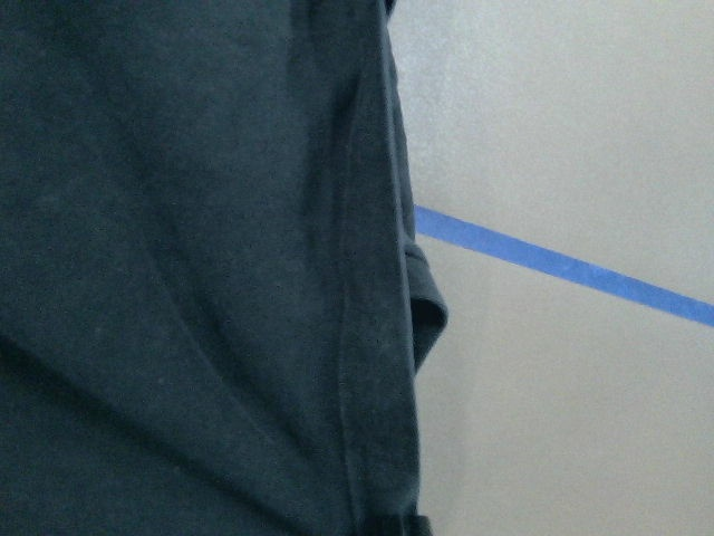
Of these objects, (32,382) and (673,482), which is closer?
(32,382)

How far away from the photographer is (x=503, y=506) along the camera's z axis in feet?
0.617

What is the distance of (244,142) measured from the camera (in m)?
0.161

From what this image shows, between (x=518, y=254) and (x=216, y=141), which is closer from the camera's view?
(x=216, y=141)

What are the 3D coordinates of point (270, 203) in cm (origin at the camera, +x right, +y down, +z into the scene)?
(-2.7, -2.0, 16.1)

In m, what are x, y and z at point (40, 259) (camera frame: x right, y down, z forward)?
(-0.086, -0.002, 0.140)

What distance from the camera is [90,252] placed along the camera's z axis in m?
0.144

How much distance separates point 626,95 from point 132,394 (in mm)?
234

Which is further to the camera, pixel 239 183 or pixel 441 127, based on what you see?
pixel 441 127

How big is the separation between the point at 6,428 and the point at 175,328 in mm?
48

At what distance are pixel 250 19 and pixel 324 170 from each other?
5.4 cm

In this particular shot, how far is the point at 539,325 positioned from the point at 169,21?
16.8cm

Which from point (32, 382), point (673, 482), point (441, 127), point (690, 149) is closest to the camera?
point (32, 382)

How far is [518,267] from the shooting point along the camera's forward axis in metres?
0.202

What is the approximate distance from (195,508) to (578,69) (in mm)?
223

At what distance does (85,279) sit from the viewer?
0.467 ft

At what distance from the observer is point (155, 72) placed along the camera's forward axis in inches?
6.06

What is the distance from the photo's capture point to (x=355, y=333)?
158mm

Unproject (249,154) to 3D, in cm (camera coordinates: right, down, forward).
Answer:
(-3.4, -3.5, 16.1)

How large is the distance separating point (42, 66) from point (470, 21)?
0.503ft

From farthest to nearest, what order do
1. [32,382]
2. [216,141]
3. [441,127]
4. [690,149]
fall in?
1. [690,149]
2. [441,127]
3. [216,141]
4. [32,382]

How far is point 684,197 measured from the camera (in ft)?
0.787

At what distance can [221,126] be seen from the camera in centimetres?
15.9
